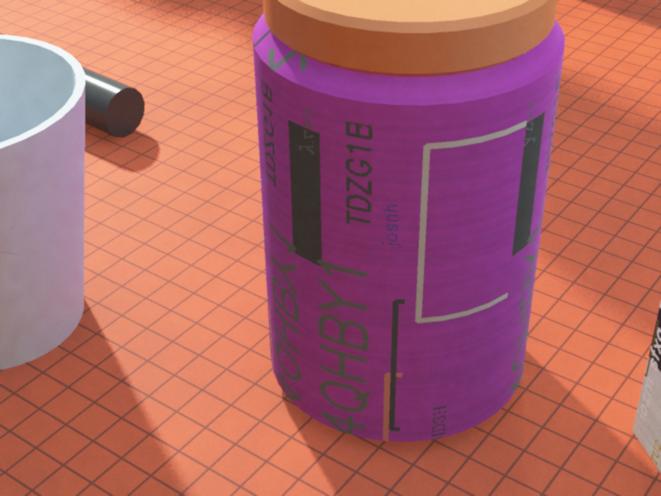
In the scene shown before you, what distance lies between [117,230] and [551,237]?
18.1cm

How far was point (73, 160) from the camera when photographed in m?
0.35

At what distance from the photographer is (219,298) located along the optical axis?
0.41 m

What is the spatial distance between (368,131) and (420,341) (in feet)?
0.24

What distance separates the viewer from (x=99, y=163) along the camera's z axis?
19.37 inches

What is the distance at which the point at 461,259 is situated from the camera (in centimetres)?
30.0

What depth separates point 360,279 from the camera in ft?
1.00

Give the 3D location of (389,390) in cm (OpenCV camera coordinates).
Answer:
(1.8, 4.4, 32.6)

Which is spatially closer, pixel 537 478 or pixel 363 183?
pixel 363 183

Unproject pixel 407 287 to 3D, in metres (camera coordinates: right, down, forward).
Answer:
(0.022, 0.011, 0.302)

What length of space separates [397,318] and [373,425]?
0.146 feet

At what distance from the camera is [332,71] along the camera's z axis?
27.5 cm

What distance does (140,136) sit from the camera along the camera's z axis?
1.679 feet

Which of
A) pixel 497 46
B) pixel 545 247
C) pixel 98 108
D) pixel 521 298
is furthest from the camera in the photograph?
pixel 98 108

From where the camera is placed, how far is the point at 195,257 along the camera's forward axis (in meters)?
0.43

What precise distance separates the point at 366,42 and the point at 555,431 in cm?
15.5

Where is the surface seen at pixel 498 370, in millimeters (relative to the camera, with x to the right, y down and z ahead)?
(53, 39, 337)

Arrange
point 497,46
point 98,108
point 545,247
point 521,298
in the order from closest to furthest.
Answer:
point 497,46, point 521,298, point 545,247, point 98,108

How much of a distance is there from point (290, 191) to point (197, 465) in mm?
98

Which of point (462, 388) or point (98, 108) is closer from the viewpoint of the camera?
point (462, 388)

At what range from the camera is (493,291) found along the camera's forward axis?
31.3 centimetres

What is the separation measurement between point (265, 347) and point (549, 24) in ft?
0.53

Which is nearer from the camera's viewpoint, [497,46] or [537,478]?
[497,46]
